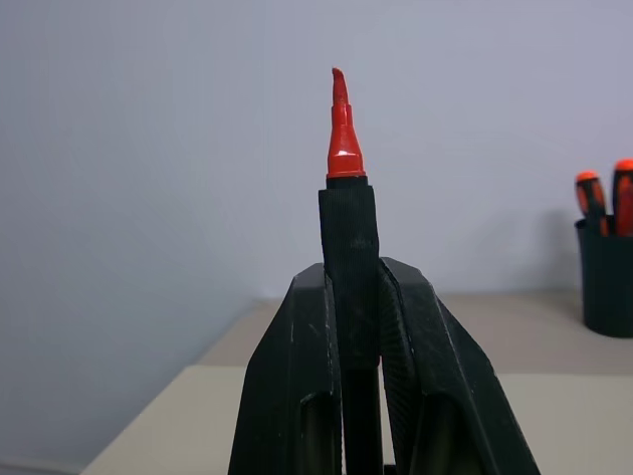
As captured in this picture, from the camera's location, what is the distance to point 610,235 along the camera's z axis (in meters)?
0.418

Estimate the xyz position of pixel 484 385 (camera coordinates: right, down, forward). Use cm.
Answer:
(2.6, 2.3, 6.1)

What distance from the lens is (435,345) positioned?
0.212 ft

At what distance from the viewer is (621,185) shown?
0.409 m

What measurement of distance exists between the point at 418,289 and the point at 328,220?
28 millimetres

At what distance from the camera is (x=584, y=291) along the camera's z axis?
1.487ft

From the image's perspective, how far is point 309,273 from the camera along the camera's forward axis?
93 millimetres

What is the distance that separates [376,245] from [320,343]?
3.5cm

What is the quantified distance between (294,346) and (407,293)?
2.5 cm

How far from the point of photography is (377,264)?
0.306ft

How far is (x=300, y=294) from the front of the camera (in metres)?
0.081

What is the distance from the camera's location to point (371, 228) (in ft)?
0.309

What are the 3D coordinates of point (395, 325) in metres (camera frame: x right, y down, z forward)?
(0.015, 0.016, 0.073)

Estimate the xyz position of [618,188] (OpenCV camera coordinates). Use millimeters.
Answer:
(318, -52, 411)

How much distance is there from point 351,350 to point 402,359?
0.028 m

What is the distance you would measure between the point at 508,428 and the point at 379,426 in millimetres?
43

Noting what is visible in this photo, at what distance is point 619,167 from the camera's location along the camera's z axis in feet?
1.369
